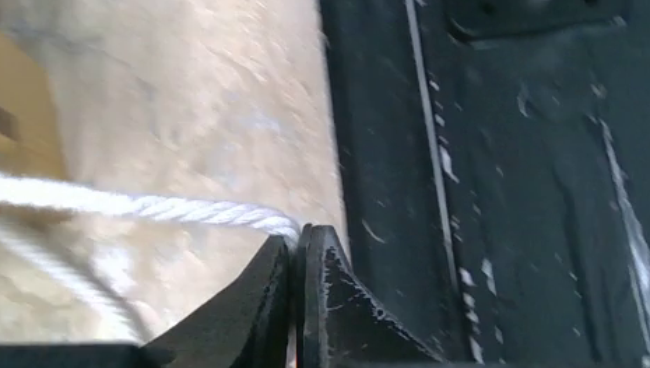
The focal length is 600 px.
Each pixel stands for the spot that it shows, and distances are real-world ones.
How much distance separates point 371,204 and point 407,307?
1.63 inches

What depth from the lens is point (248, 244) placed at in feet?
0.74

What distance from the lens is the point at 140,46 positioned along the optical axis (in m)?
0.24

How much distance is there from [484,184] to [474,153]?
0.01 m

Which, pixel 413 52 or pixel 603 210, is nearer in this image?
pixel 603 210

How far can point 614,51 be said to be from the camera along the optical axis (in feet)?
0.74

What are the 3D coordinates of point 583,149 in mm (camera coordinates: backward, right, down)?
(-220, 96, -13)

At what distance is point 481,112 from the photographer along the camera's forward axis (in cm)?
22.7

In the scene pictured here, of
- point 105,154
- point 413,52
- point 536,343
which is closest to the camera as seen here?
point 536,343

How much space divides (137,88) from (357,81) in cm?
8.9

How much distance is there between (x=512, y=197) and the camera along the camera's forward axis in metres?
0.22

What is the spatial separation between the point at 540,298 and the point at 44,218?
18.3cm

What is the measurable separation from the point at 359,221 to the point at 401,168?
0.092ft

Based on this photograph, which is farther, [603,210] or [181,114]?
[181,114]

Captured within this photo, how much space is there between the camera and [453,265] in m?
0.22

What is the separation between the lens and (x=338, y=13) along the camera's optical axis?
0.835 feet

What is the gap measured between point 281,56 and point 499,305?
125mm

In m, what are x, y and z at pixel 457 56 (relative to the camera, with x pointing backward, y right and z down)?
(-0.232, 0.052, -0.050)

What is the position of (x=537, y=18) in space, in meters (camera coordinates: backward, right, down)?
(-0.227, 0.083, -0.064)

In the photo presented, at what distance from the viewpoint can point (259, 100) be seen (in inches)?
9.30

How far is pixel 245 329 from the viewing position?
0.284ft

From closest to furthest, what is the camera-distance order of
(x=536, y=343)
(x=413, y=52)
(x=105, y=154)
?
(x=536, y=343) < (x=105, y=154) < (x=413, y=52)

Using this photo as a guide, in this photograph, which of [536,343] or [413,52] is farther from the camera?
[413,52]
